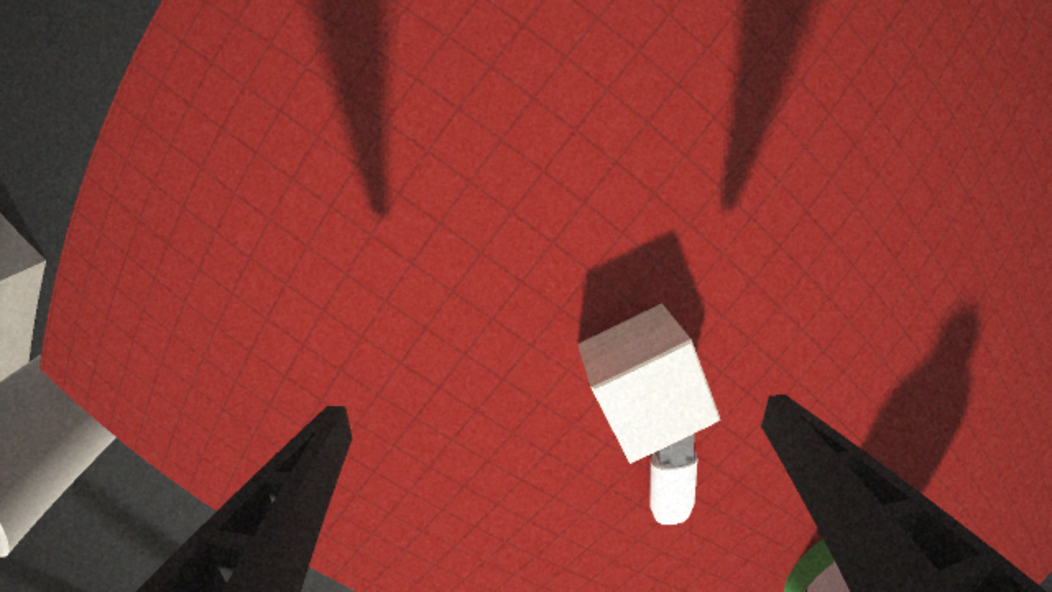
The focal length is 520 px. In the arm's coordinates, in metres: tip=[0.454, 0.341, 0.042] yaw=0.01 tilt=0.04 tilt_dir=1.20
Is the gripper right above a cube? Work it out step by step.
Cube: at (648, 382)
Going straight down, the gripper lands at: (546, 332)
Error right in the picture ≈ 0.024 m
Error up in the picture ≈ -0.002 m
Picture right, in the arm's axes = (cos(yaw), sin(yaw)) = (cos(0.01), sin(0.01)) = (1.000, 0.010)
Picture up, in the arm's axes = (-sin(yaw), cos(yaw)) = (-0.010, 1.000)
Move = error right × picture right + error up × picture up = 0.024 × (1.000, 0.010) + (-0.002) × (-0.010, 1.000) = (0.024, -0.002) m
Target = tip + move = (0.454, 0.341) + (0.024, -0.002) = (0.478, 0.339) m
Length of the move = √(0.024² + (-0.002)²) = 0.024 m
Lined up (within 0.02 m)? 0.024 ≥ 0.02, so no
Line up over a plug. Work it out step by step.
Plug: at (673, 482)
Going straight down, the gripper lands at: (546, 332)
Error right in the picture ≈ 0.041 m
Error up in the picture ≈ -0.050 m
Picture right, in the arm's axes = (cos(yaw), sin(yaw)) = (cos(0.01), sin(0.01)) = (1.000, 0.010)
Picture up, in the arm's axes = (-sin(yaw), cos(yaw)) = (-0.010, 1.000)
Move = error right × picture right + error up × picture up = 0.041 × (1.000, 0.010) + (-0.050) × (-0.010, 1.000) = (0.042, -0.050) m
Target = tip + move = (0.454, 0.341) + (0.042, -0.050) = (0.496, 0.291) m
Length of the move = √(0.042² + (-0.050)²) = 0.065 m
Lined up already (within 0.02 m)? 0.065 ≥ 0.02, so no
